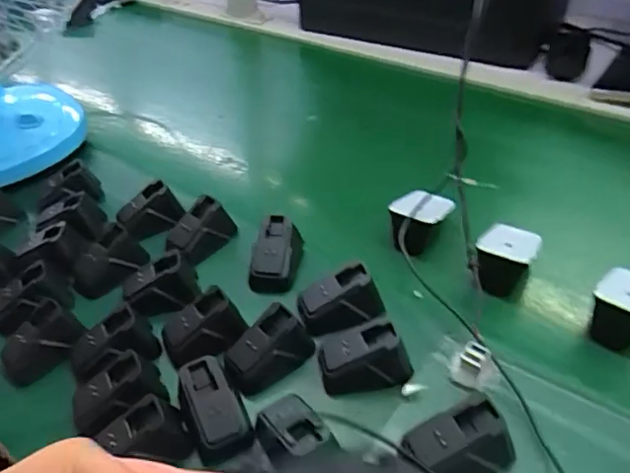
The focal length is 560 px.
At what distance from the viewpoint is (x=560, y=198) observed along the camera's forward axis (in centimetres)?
62.9

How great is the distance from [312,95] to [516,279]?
0.574 meters

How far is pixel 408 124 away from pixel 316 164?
187 mm

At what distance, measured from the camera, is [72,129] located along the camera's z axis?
694 mm

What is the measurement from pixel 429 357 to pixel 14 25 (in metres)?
1.036

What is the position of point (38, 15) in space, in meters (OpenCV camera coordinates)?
(-0.522, -0.416, 1.038)

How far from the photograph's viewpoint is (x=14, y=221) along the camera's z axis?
59.3cm

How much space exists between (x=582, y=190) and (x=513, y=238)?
19.2cm

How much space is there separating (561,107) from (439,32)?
0.718ft

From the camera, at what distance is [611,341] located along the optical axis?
45.0 centimetres

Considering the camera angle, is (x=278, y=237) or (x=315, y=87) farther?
(x=315, y=87)

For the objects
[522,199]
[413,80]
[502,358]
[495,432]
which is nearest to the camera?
[495,432]

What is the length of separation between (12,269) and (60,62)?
0.747m

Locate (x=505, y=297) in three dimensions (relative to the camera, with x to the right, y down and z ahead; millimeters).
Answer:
(161, 53, 489)

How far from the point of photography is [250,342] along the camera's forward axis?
43.1cm

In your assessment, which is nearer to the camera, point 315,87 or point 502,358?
point 502,358

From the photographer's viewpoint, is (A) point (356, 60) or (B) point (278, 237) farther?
(A) point (356, 60)

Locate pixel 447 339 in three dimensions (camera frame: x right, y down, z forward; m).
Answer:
(0.103, 0.081, 0.444)

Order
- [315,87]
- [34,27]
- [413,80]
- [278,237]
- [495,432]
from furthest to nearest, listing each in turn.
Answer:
[34,27] > [315,87] > [413,80] > [278,237] > [495,432]

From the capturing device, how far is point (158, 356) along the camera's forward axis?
45.7 cm

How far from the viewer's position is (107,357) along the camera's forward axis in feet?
1.429

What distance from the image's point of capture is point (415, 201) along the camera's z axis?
53.2 centimetres

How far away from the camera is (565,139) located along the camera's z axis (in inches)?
26.49
